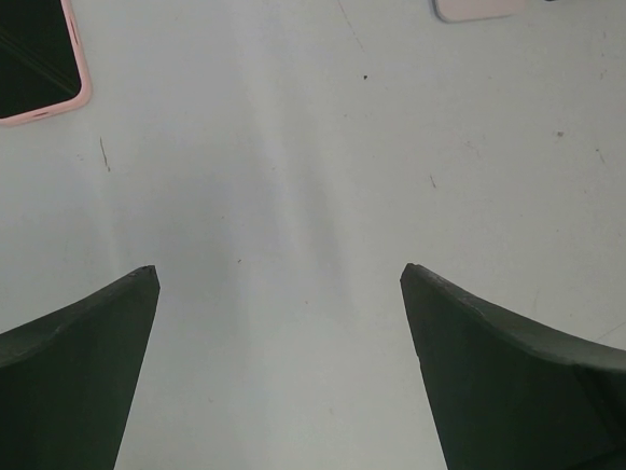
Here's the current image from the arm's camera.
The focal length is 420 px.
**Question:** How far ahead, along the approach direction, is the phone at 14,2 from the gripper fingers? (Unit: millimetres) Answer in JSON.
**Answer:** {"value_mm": 227}

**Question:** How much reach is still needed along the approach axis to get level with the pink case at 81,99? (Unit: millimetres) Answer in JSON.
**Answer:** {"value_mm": 173}

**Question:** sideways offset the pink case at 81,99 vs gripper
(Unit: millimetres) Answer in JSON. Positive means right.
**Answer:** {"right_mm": -141}

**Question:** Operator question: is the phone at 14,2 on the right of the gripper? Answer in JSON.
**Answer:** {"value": false}

